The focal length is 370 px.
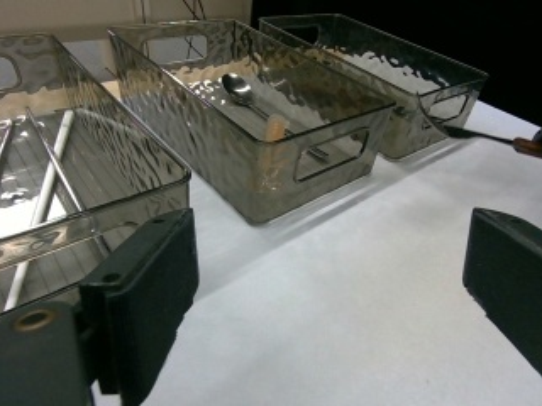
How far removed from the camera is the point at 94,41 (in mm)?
1586

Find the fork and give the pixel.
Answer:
(486,134)

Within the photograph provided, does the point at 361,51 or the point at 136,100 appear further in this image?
the point at 361,51

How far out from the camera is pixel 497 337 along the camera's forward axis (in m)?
0.229

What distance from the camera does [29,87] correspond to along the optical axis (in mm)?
368

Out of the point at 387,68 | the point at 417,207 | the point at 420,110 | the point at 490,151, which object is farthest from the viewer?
the point at 387,68

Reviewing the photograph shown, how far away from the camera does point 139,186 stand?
29.0 centimetres

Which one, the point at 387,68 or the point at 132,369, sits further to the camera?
the point at 387,68

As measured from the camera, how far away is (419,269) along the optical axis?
270mm

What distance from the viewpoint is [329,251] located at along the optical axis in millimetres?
278

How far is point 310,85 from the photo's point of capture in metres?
0.393

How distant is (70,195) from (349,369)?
235 millimetres

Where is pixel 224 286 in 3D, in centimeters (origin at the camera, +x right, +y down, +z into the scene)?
(-3.0, 5.5, 24.5)

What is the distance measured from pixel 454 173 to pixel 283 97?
0.212 m

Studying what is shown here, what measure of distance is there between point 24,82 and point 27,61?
2.1cm

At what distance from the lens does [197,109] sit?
0.291 metres

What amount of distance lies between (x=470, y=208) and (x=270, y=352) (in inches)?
9.43

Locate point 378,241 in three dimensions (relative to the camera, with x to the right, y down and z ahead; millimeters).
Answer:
(87, 31, 290)
